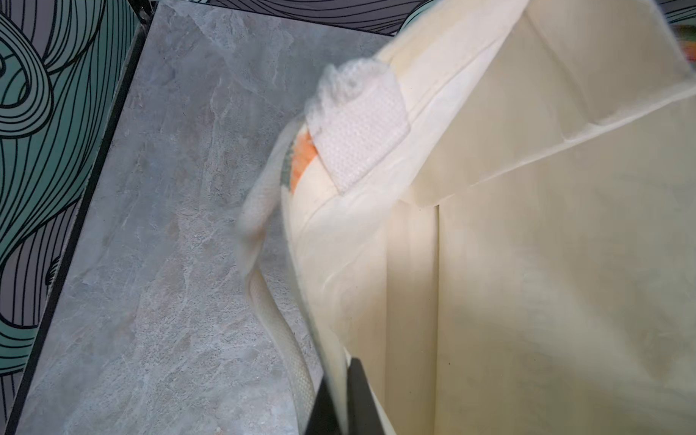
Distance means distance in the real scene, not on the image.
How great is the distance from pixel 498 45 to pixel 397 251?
230 millimetres

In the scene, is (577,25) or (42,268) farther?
(42,268)

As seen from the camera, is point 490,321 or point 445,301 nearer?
point 490,321

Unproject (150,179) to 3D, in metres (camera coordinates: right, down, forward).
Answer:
(-0.262, -0.047, 0.330)

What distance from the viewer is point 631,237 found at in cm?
16.3

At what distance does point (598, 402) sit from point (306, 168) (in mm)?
245

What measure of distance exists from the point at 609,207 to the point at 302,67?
41.8 cm

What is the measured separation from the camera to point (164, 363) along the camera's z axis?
277mm

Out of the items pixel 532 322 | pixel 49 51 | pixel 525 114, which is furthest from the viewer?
pixel 49 51

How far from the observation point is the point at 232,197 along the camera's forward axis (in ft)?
1.120

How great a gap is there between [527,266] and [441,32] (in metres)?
0.211

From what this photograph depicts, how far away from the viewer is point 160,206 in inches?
12.71

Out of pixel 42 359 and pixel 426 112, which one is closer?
pixel 426 112

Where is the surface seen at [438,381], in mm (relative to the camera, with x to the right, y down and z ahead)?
(95, 163, 271)

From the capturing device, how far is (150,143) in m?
0.344

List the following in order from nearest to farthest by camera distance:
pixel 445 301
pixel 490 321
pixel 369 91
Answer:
pixel 369 91
pixel 490 321
pixel 445 301

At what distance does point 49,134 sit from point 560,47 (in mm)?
501

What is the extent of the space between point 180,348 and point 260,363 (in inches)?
3.60

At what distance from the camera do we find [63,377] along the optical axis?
0.848 feet

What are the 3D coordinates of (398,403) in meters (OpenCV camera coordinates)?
(0.053, 0.187, 0.273)

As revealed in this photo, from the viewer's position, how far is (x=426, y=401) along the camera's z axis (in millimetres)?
272

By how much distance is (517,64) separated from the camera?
0.114 metres

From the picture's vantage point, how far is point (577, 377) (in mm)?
187
